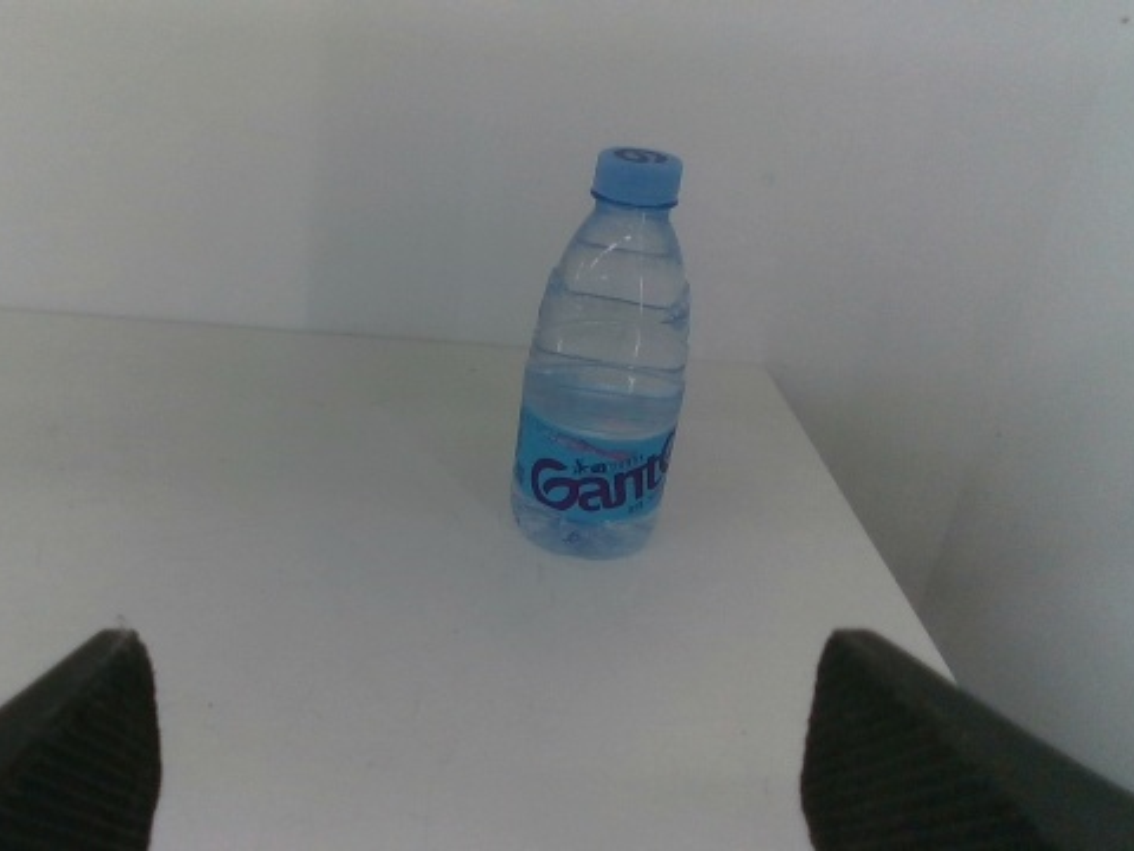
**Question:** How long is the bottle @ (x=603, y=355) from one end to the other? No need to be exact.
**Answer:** 16 centimetres.

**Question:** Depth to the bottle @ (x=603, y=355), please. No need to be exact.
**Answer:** 41 centimetres.

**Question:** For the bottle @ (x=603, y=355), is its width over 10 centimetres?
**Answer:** No.

